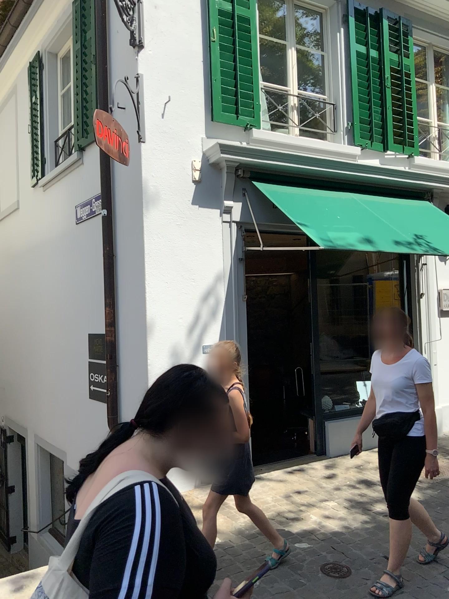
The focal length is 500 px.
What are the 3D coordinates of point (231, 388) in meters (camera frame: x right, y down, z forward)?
(0.04, 0.54, 2.95)

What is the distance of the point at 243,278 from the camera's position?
4887 millimetres

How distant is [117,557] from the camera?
3.15 ft

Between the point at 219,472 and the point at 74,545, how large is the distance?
2.01 meters

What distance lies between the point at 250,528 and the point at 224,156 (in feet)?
10.6

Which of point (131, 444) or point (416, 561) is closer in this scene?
point (131, 444)

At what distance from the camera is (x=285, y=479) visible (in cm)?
464

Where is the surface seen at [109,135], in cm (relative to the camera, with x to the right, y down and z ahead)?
(-103, -145, 445)

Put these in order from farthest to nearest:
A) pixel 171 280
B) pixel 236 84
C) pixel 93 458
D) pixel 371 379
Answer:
pixel 236 84, pixel 171 280, pixel 371 379, pixel 93 458

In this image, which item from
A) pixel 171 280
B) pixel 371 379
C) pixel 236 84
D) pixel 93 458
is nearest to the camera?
pixel 93 458

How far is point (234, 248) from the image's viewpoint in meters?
4.79

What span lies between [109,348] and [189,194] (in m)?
1.64

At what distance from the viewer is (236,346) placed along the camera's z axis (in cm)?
304

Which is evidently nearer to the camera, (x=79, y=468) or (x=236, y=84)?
(x=79, y=468)

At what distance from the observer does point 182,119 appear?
4574mm

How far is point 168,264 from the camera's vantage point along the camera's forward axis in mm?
4465

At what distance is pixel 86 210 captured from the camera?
4961 millimetres

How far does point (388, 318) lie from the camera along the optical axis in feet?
9.78

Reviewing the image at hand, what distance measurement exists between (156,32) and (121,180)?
137 centimetres

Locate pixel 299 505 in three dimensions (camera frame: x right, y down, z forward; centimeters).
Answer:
(59, 166, 398)

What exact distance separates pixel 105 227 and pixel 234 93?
5.88 feet

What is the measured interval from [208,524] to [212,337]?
179cm
